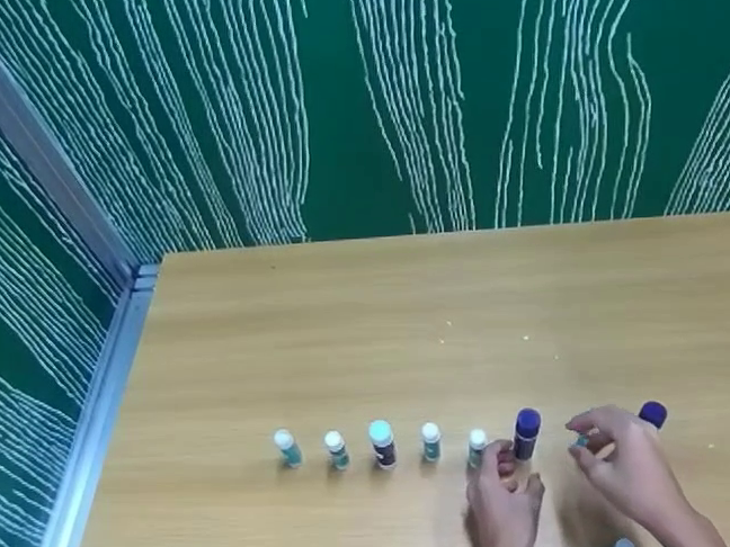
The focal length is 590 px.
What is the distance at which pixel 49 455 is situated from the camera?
0.809 meters

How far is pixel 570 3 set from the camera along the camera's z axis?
66.5 cm

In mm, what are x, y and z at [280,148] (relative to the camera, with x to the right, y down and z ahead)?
(-116, -171, 833)

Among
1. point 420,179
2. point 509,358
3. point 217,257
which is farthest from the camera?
point 217,257

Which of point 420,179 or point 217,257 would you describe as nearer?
point 420,179

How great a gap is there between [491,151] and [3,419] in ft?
2.345

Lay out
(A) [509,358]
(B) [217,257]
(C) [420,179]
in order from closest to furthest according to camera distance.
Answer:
(A) [509,358], (C) [420,179], (B) [217,257]

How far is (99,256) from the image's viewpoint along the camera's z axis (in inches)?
38.30

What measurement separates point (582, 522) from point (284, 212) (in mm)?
599

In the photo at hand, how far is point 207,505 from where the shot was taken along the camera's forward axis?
71.7 centimetres

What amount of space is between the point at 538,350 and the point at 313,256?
379 mm

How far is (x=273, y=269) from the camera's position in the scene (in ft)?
3.101

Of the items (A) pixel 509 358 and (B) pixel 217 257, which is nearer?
(A) pixel 509 358

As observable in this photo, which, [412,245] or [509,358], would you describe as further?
[412,245]

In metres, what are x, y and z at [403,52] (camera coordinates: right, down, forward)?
(0.046, -0.259, 0.715)

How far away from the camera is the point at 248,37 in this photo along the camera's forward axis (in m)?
0.710

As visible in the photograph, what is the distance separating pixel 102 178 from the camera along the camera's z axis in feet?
2.927

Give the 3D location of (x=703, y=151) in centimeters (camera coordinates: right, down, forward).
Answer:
(47.0, -16.9, 82.6)

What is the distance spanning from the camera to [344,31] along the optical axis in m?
0.697

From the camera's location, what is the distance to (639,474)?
1.633 ft

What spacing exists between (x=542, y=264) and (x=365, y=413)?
34.5 centimetres

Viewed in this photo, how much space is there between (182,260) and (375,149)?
1.284 ft

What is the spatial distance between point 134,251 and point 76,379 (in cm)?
22.9
